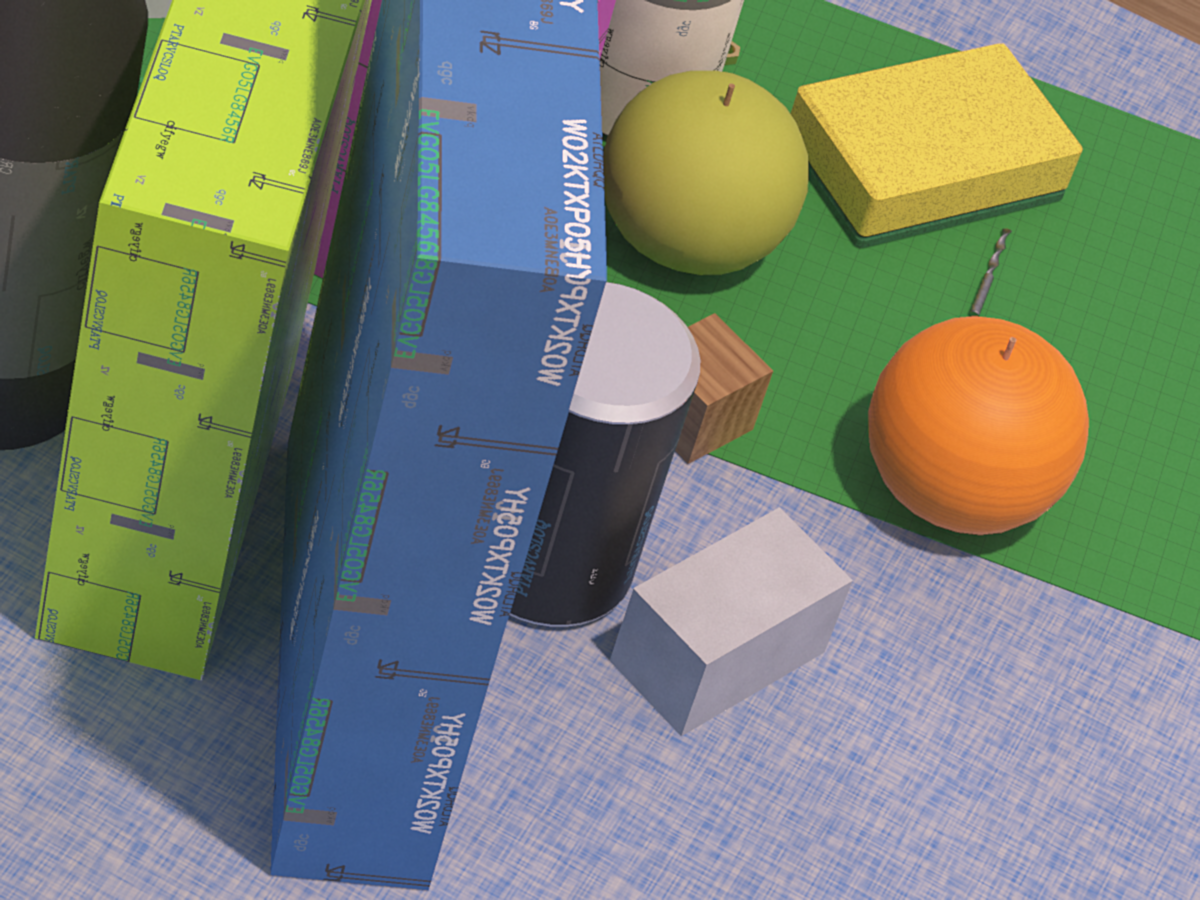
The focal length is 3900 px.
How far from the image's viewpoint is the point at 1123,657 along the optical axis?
147.4cm

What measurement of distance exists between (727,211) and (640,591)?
188 millimetres

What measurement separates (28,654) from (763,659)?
263 millimetres

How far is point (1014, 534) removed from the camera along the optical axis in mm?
1503

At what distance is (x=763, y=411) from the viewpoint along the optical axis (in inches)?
59.82

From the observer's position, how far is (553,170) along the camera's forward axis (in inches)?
44.81

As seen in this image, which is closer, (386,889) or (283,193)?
(283,193)

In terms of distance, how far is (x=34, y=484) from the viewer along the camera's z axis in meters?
1.424

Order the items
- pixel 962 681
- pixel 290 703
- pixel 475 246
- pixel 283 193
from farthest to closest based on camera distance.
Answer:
1. pixel 962 681
2. pixel 290 703
3. pixel 283 193
4. pixel 475 246

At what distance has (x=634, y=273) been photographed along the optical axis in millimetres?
1555

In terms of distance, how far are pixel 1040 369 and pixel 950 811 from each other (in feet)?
0.564

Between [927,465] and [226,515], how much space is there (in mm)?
284

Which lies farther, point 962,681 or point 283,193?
point 962,681

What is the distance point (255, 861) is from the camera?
1.335 metres

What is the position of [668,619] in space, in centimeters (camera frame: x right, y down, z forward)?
(2.4, 6.0, 138.6)

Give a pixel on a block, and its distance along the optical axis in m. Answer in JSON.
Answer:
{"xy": [729, 620], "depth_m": 1.391}

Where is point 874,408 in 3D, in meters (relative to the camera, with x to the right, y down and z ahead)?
(0.104, -0.016, 1.475)

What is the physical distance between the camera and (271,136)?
1.247 meters
